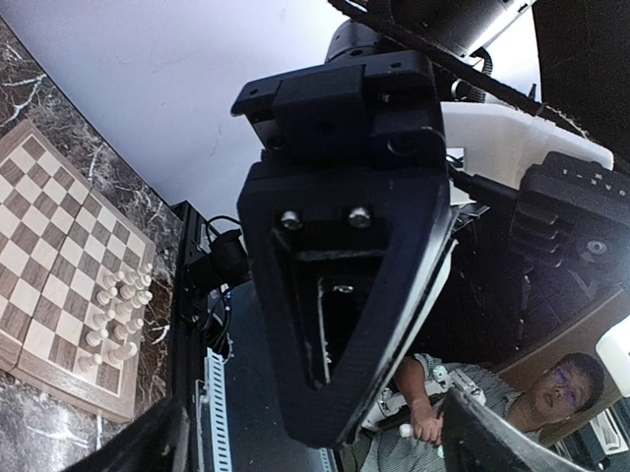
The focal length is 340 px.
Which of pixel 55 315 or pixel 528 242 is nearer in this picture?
pixel 528 242

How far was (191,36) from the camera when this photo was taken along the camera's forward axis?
51.0 cm

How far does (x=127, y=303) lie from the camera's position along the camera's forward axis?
0.366 m

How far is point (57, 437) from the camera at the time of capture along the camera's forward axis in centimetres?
22.0

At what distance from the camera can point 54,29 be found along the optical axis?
0.417 meters

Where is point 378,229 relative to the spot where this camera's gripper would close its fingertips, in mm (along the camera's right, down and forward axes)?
(18, -56, 4)

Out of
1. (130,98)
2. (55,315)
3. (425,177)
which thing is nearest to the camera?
(425,177)

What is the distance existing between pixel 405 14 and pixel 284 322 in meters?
0.136

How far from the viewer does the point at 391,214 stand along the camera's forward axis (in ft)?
0.300

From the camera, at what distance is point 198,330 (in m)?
0.537

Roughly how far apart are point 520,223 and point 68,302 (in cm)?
39.0

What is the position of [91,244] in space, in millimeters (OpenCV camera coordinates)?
(-272, 9, 367)

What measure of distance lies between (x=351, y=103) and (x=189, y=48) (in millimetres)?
580

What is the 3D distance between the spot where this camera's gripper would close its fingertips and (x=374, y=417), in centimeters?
110.3

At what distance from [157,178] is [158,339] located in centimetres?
37.7

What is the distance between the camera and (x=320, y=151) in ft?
0.337

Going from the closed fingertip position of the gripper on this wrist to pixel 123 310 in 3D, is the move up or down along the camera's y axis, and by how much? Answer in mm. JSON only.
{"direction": "down", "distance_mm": 34}

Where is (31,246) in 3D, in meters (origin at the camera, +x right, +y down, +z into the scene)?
(-0.292, 0.010, 0.275)

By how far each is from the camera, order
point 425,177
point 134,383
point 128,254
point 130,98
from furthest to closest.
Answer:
point 130,98 → point 128,254 → point 134,383 → point 425,177

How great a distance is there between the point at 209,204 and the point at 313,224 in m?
0.695

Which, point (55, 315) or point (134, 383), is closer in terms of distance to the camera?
point (55, 315)

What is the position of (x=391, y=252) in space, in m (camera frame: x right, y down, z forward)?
(0.023, 0.004, 0.089)

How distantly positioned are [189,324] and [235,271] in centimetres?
12.1

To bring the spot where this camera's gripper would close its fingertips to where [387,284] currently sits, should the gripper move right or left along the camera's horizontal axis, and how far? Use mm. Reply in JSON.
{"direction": "right", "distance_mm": 19}

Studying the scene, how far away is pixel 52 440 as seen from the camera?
21.3cm

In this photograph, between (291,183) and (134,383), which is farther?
(134,383)

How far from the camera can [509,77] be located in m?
0.657
